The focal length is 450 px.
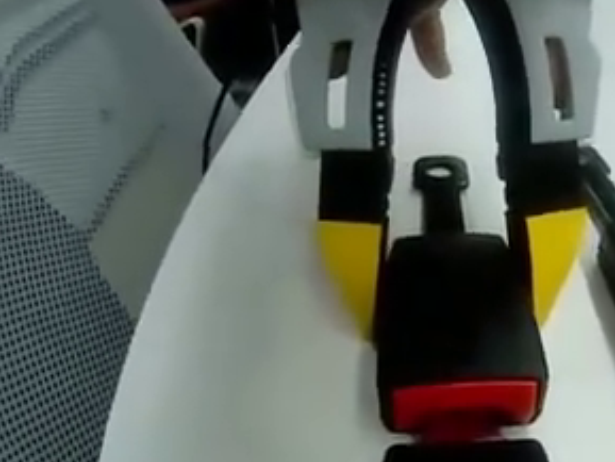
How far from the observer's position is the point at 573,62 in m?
0.113

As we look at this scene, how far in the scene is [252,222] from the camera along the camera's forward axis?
0.778ft

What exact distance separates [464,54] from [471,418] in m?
0.329

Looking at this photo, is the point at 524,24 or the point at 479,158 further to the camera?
the point at 479,158

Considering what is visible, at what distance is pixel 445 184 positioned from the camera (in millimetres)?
207

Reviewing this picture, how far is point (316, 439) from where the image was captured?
140mm

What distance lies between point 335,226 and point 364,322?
1.43 inches

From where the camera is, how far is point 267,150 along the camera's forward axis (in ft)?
0.958

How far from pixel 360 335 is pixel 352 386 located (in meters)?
0.022

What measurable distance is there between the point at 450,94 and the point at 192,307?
8.66 inches

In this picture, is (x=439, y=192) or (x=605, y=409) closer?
(x=605, y=409)

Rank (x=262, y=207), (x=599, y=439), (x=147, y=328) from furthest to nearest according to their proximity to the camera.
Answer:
(x=262, y=207), (x=147, y=328), (x=599, y=439)

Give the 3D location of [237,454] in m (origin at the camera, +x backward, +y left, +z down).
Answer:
(-0.143, 0.029, 0.074)

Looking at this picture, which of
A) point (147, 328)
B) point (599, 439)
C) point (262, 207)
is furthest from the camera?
point (262, 207)

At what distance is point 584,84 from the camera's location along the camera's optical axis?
0.375ft

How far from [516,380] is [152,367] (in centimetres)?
14.7

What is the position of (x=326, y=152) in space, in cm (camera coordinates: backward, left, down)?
(-13.7, -0.5, -2.4)

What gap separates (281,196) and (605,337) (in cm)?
17.5

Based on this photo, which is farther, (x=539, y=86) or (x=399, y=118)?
(x=399, y=118)

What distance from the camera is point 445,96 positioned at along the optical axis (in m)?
0.298

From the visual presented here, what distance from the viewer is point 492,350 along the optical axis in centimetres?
11.3

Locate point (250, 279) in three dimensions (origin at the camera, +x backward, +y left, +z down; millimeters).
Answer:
(-205, 27, 21)

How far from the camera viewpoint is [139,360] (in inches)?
7.36
